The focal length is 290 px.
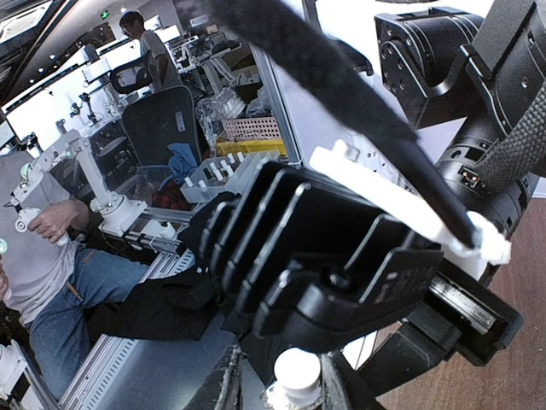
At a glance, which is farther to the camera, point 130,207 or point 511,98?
point 130,207

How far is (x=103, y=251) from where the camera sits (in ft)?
2.797

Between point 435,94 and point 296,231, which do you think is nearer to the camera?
point 296,231

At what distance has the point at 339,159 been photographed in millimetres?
61

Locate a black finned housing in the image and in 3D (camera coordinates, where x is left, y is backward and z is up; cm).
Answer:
(325, 248), at (-0.8, -4.6, -0.7)

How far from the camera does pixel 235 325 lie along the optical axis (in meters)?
0.446

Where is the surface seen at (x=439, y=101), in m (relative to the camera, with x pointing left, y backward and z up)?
(-0.086, -0.131, 0.054)

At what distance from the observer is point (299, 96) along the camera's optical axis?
660 mm

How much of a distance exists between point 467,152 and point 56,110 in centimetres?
363.8

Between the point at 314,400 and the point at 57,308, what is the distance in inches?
38.80

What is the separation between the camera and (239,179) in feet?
2.578

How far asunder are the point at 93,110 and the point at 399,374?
3.696m

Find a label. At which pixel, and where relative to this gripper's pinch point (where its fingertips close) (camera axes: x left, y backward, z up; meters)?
(401,282), offset (-0.021, 0.044, 0.040)

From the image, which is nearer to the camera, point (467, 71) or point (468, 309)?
point (468, 309)

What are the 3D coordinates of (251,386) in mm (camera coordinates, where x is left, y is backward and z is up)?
(42, -409, -300)

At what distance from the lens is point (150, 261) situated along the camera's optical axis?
789 millimetres

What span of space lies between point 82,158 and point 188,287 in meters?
0.511

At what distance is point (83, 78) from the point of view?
8.653 feet

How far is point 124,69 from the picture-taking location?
1180mm
